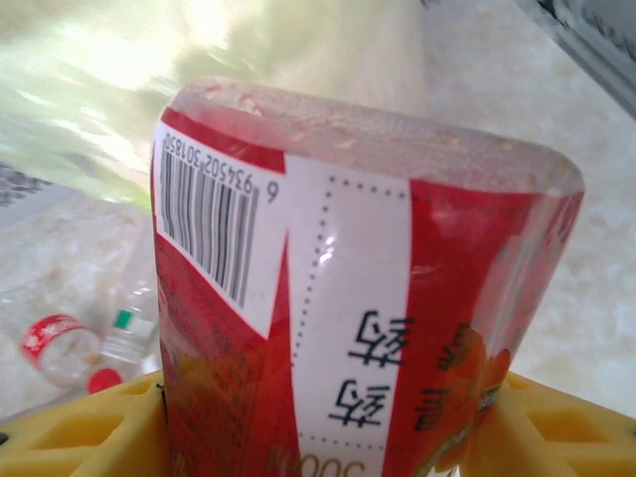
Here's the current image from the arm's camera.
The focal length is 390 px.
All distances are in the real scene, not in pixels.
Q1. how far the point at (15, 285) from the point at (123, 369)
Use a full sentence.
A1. The point at (123, 369) lies at a distance from the point at (15, 285) of about 321 mm.

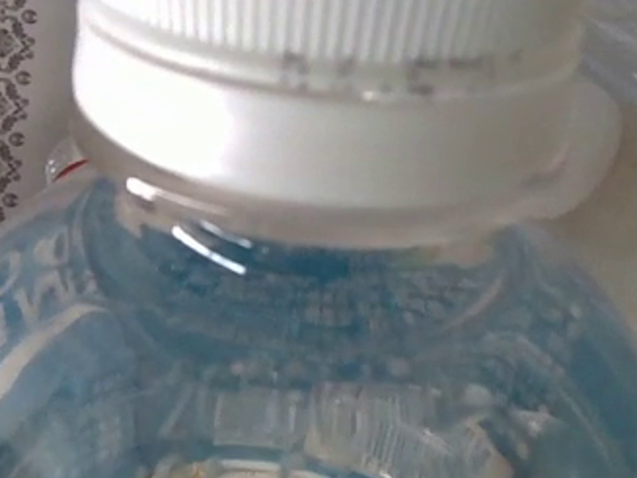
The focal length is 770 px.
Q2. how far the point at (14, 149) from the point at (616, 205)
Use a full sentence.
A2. The point at (616, 205) lies at a distance from the point at (14, 149) of about 625 mm.

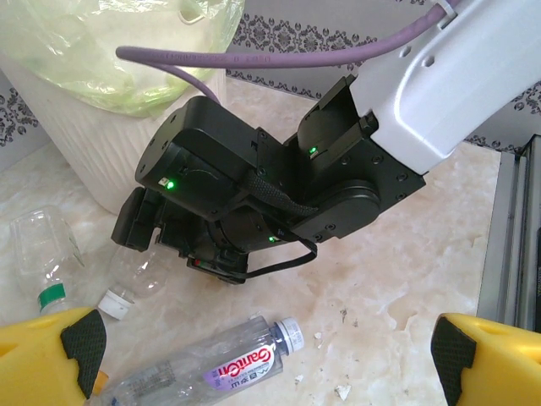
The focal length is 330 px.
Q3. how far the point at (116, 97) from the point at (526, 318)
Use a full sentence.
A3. The point at (526, 318) lies at a distance from the point at (116, 97) of about 482 mm.

